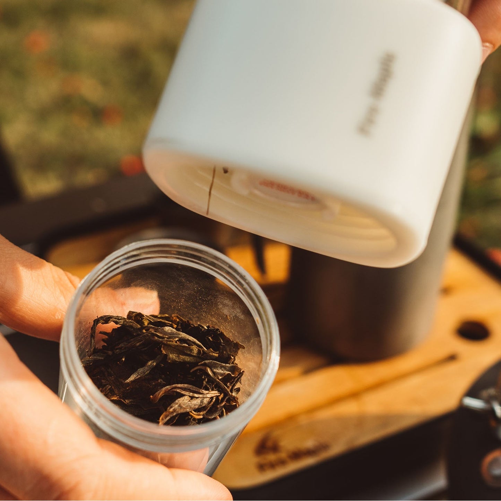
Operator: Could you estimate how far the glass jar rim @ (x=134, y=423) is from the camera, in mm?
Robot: 207 millimeters from the camera.
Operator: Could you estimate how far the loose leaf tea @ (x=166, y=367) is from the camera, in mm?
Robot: 238 millimeters from the camera.
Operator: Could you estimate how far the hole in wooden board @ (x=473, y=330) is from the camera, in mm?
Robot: 360 millimeters from the camera.
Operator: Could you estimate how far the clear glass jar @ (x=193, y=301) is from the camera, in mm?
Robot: 255 millimeters from the camera.
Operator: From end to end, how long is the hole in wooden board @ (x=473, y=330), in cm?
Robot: Estimated 1.6 centimeters.
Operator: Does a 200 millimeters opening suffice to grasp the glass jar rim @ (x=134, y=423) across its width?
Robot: yes
